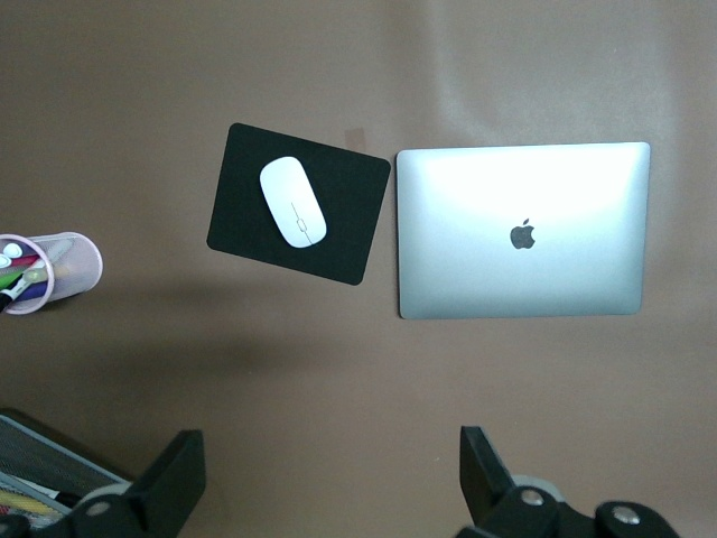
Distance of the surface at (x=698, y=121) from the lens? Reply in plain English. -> Looking through the camera, the surface at (x=698, y=121) is about 512 millimeters away.
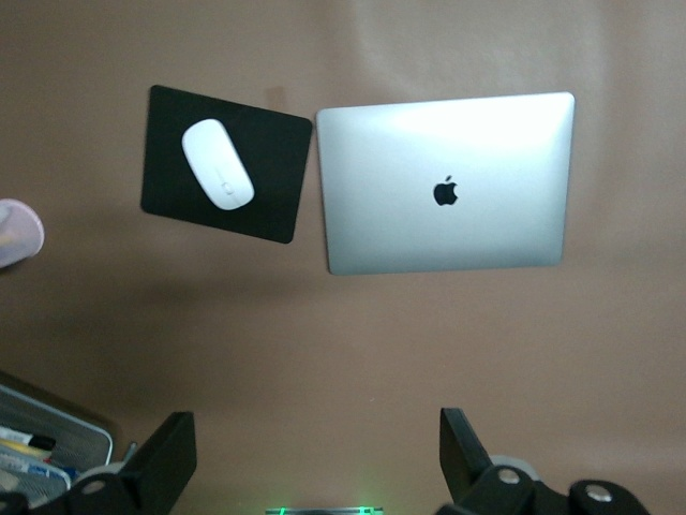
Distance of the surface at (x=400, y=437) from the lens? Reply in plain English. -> Looking through the camera, the surface at (x=400, y=437) is about 637 millimeters away.
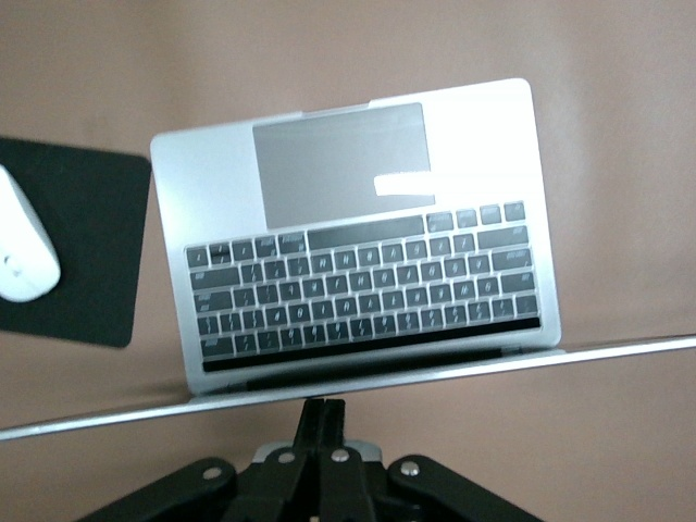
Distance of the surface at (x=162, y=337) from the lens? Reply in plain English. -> Looking through the camera, the surface at (x=162, y=337) is about 348 millimeters away.
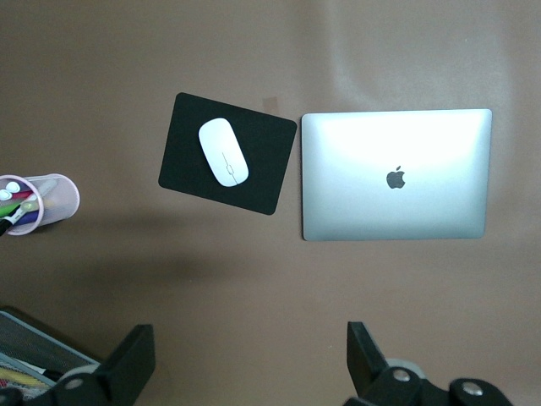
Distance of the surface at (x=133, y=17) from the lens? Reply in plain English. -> Looking through the camera, the surface at (x=133, y=17) is about 523 millimeters away.
